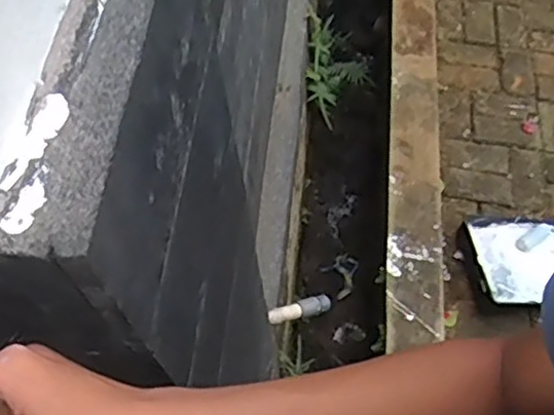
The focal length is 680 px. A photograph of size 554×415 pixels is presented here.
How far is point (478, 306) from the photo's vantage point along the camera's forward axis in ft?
5.84

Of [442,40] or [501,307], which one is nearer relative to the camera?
[501,307]

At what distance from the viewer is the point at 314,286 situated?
7.548 ft

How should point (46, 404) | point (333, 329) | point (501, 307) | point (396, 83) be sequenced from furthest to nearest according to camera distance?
1. point (333, 329)
2. point (396, 83)
3. point (501, 307)
4. point (46, 404)

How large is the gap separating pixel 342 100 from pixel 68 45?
233.6 cm

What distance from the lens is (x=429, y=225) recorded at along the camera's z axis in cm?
172.8

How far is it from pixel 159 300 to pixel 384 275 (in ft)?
3.96

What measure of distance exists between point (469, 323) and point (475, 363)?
1.39 m

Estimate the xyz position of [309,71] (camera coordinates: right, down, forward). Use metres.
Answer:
(0.109, -0.451, 2.237)

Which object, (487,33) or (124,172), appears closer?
(124,172)

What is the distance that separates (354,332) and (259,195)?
706 mm

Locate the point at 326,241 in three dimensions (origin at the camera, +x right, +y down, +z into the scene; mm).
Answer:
(173, 121, 2371)

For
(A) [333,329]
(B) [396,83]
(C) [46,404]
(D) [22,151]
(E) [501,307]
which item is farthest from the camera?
(A) [333,329]

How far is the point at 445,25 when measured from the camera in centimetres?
231.1

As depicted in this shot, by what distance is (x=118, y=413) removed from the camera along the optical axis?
0.35m

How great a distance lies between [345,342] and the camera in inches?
86.18

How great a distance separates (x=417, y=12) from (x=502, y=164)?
55.7 cm

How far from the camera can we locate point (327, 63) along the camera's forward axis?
2.36 meters

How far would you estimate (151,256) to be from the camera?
47.7 centimetres

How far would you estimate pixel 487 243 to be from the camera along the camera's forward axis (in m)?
1.84

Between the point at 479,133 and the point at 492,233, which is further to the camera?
the point at 479,133

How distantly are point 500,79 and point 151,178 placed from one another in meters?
1.98

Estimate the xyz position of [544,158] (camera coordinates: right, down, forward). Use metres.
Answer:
(0.818, -0.150, 2.079)
